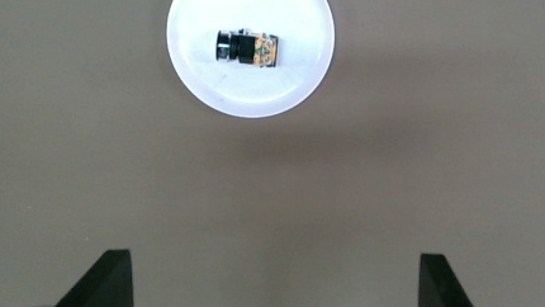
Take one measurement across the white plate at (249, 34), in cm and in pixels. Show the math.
Real size ≈ 18.6 cm
Edges: (167, 34), (333, 34)
Apparent size = 333 - 167 = 166 px
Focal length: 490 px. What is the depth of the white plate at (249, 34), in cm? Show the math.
Distance = focal length · real size / apparent size = 490 · 18.6 / 166 = 54.9 cm
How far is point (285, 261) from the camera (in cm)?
62.4
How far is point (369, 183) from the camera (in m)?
0.60
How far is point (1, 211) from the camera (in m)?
0.60
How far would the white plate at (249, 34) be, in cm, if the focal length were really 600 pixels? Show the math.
Distance = focal length · real size / apparent size = 600 · 18.6 / 166 = 67.2 cm
